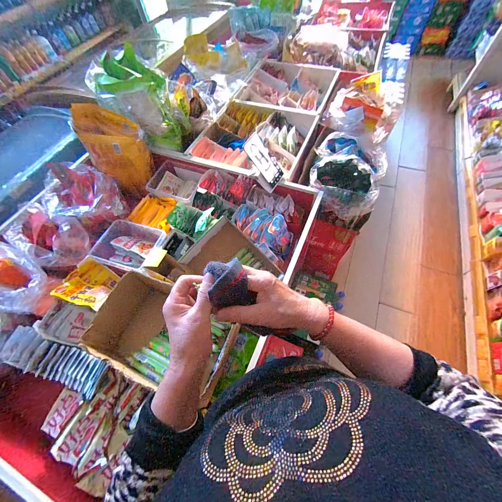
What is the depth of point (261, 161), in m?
0.72
